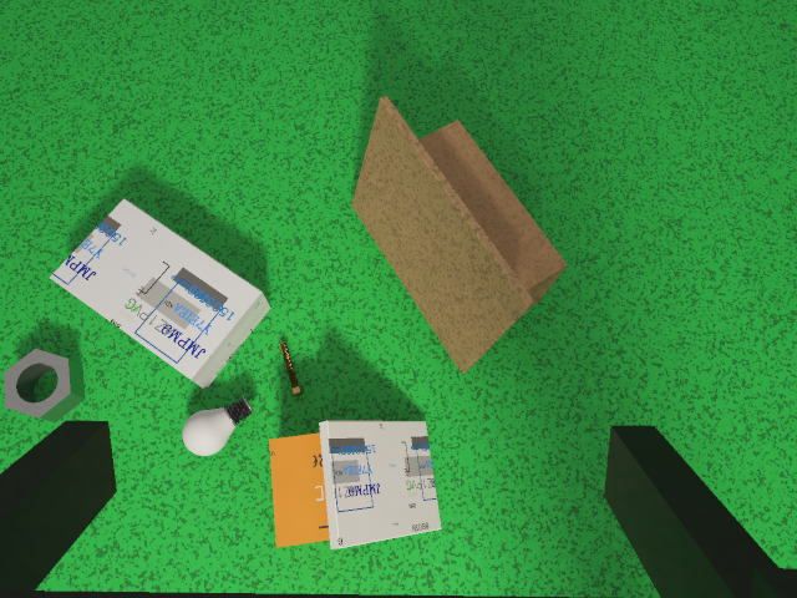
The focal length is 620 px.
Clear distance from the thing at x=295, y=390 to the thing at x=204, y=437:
0.025 meters
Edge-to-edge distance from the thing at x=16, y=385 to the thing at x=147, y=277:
0.033 meters
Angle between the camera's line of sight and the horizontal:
71°
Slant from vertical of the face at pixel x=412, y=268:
12°
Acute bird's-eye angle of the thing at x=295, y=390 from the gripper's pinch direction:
70°
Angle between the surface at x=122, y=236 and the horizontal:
0°
